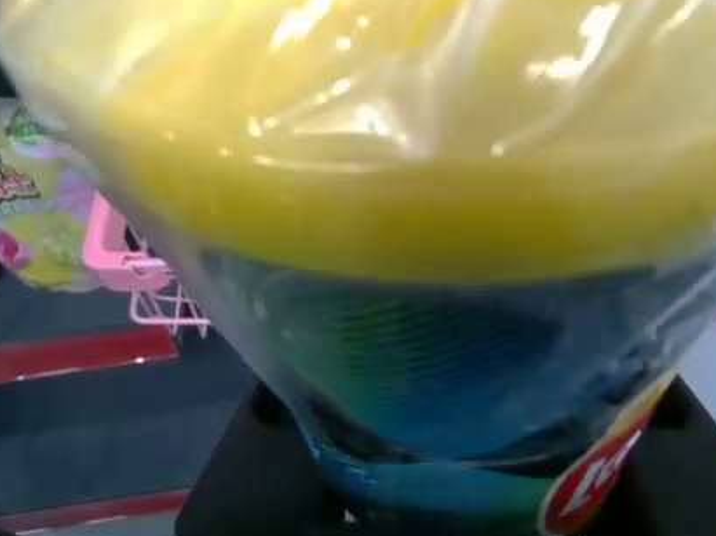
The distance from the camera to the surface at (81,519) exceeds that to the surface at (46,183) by 399 millimetres.
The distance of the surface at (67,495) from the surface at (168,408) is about 185 millimetres.
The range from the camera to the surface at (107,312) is 603 millimetres.
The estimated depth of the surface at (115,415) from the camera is 948 millimetres.
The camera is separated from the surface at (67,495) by 894 millimetres.
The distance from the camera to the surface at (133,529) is 922 millimetres.
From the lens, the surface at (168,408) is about 947 millimetres away.
